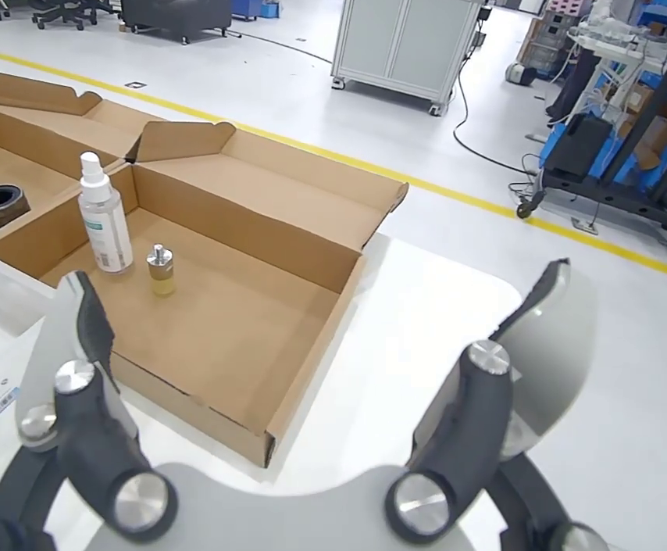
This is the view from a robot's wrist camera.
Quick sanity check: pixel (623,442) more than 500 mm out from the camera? Yes.
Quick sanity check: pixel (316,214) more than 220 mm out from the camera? Yes.
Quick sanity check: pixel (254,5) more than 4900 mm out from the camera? No.
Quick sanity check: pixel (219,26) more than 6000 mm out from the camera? No.
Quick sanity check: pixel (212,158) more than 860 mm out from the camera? No.
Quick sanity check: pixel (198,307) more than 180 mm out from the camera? Yes.
